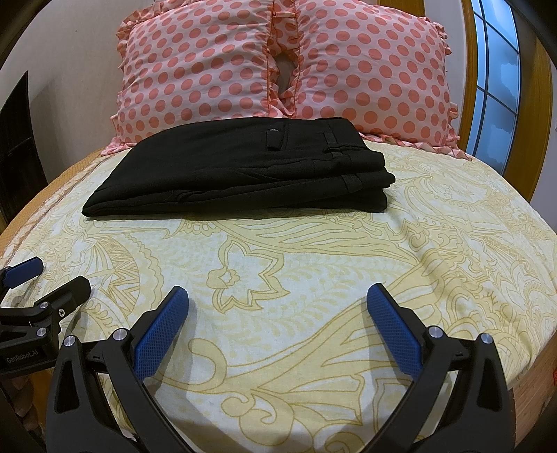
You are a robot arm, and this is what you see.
* **pixel <291, 128> depth (from camera):** 27 centimetres
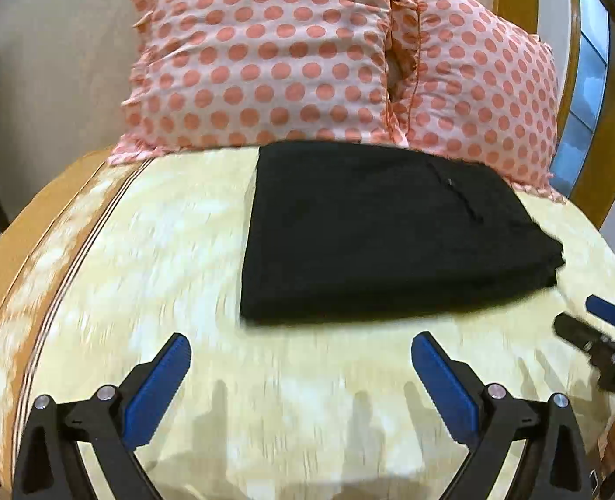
* **pixel <376, 149> depth (from camera):** 30 centimetres
